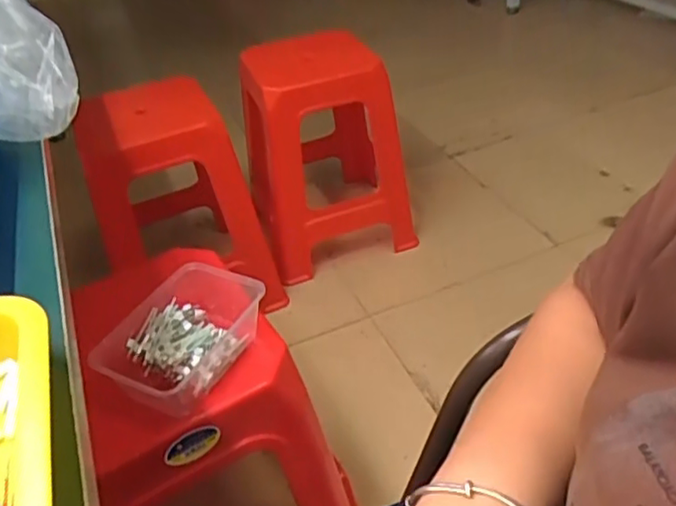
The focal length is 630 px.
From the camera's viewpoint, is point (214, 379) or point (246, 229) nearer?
point (214, 379)

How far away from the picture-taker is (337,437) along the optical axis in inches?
42.01

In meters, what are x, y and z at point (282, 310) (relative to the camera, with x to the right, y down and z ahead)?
(-0.121, 0.127, 1.373)

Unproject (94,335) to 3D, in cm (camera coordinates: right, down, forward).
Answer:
(-30.6, 10.4, 78.9)

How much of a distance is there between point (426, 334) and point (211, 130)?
59.4 cm

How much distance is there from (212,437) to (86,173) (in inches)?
25.09

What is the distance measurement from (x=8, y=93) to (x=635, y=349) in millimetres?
490

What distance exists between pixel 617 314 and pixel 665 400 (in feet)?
0.30

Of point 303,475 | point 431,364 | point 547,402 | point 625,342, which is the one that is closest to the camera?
point 625,342

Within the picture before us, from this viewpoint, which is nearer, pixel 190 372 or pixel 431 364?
pixel 190 372

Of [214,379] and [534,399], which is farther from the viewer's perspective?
[214,379]

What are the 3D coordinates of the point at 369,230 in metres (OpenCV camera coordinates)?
(0.072, -0.051, 1.426)

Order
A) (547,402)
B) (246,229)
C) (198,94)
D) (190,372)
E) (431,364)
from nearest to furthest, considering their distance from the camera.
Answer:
(547,402) < (190,372) < (198,94) < (431,364) < (246,229)

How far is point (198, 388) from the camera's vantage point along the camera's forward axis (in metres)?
0.63

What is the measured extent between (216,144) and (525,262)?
28.64 inches

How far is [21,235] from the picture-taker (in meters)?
0.46

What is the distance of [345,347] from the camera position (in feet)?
4.08

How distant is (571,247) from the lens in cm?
141.9

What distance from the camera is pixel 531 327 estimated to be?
1.294 ft

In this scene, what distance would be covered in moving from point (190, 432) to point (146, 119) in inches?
29.41

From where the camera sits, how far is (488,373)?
20.49 inches

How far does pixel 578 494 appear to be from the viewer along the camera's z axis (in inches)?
10.55

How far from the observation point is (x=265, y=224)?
1.38m
